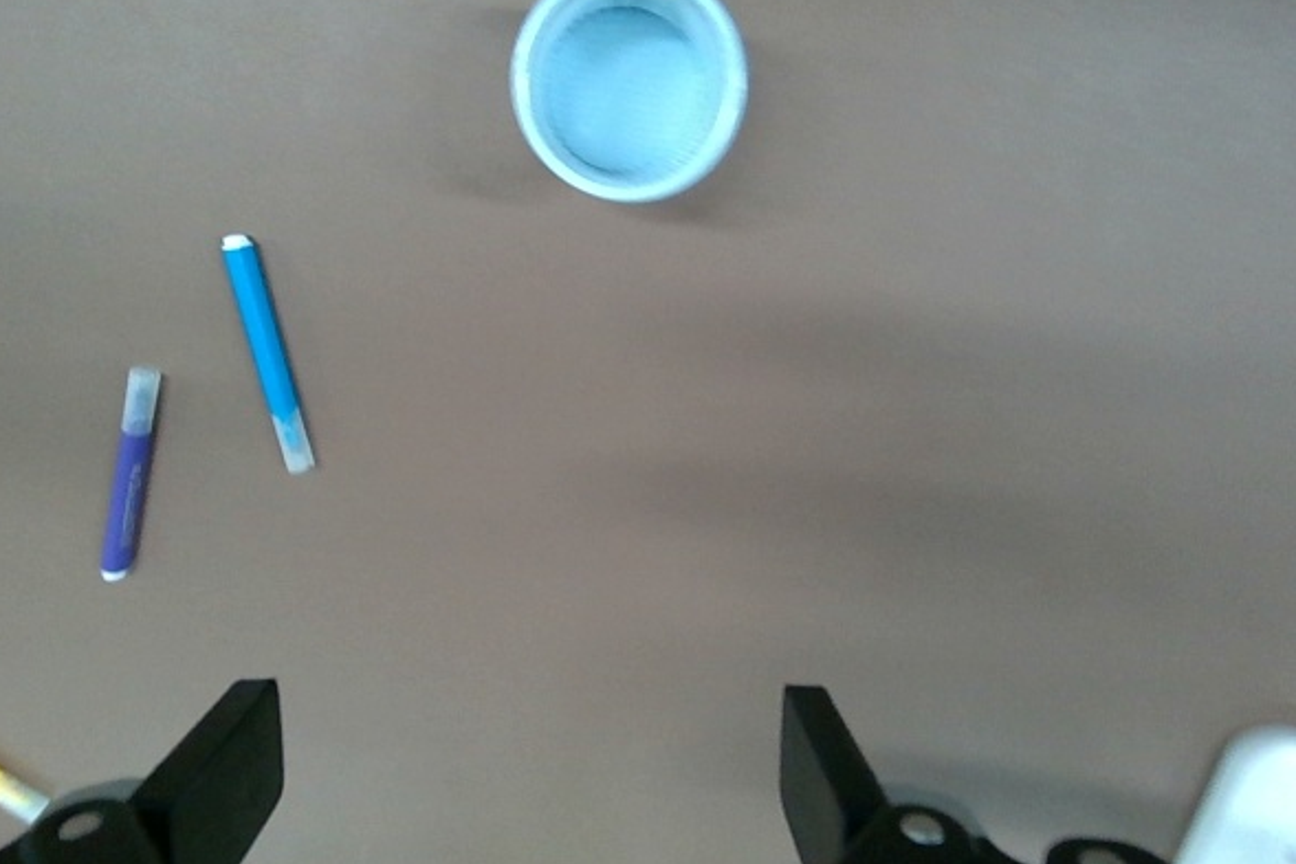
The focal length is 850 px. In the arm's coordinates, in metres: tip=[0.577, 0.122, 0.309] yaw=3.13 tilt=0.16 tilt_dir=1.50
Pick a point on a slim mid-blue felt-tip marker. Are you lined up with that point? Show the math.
Slim mid-blue felt-tip marker: at (243, 256)
Spot straight below the gripper: (577, 350)
Offset right in the image ≈ -0.171 m
Offset up in the image ≈ 0.054 m
Image right, in the arm's axes = (cos(yaw), sin(yaw)) = (cos(3.13), sin(3.13)) = (-1.000, 0.012)
Image up, in the arm's axes = (-sin(yaw), cos(yaw)) = (-0.012, -1.000)
Move = offset right × image right + offset up × image up = -0.171 × (-1.000, 0.012) + 0.054 × (-0.012, -1.000) = (0.170, -0.056) m
New position = tip + move = (0.577, 0.122) + (0.170, -0.056) = (0.747, 0.066) m
Distance to move = √(0.170² + (-0.056)²) = 0.179 m
Lined up (within 0.02 m)? 0.179 ≥ 0.02, so no
